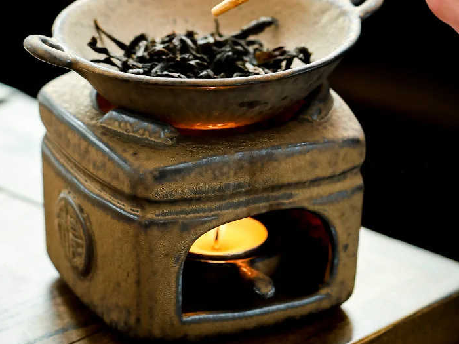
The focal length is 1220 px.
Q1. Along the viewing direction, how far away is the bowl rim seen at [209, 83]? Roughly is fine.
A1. The bowl rim seen at [209, 83] sits about 49 centimeters away.

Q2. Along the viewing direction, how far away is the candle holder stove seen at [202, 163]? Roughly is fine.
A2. The candle holder stove seen at [202, 163] sits about 51 centimeters away.

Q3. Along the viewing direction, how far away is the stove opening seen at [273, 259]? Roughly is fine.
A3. The stove opening seen at [273, 259] sits about 55 centimeters away.

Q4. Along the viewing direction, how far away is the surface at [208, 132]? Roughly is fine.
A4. The surface at [208, 132] sits about 53 centimeters away.

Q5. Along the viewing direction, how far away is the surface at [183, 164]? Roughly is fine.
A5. The surface at [183, 164] sits about 51 centimeters away.

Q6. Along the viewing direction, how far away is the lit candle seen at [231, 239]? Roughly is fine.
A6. The lit candle seen at [231, 239] sits about 56 centimeters away.

